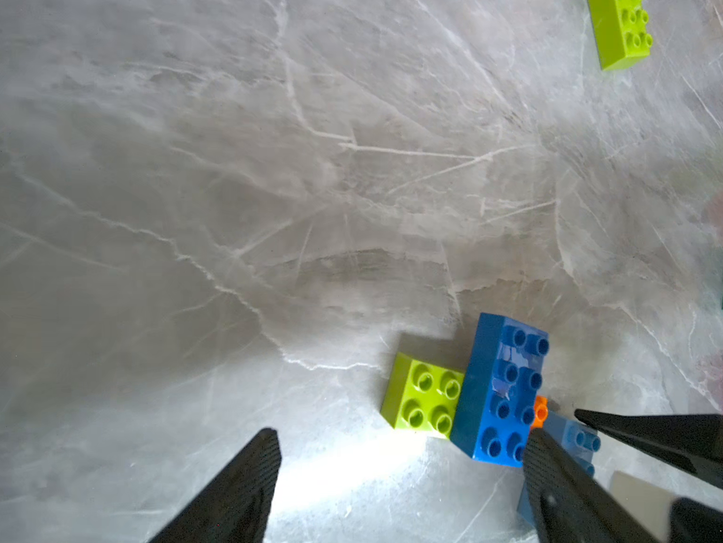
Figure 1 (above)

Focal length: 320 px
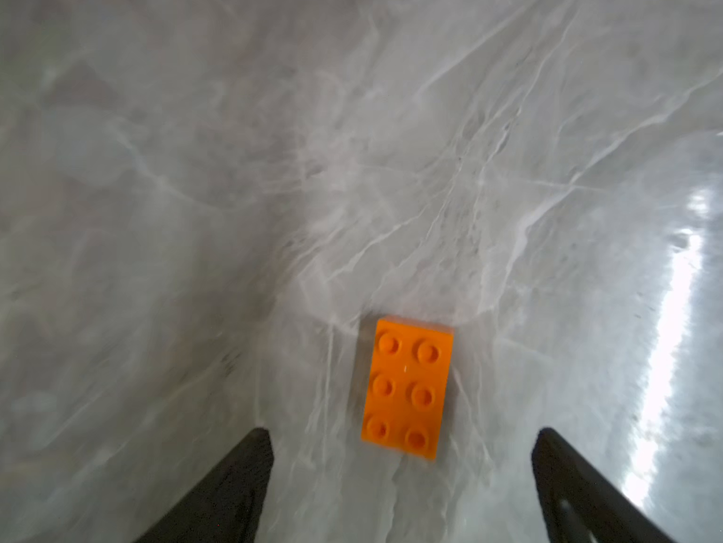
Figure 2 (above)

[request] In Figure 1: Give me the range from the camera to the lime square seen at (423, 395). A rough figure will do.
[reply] I'd estimate 6 in.
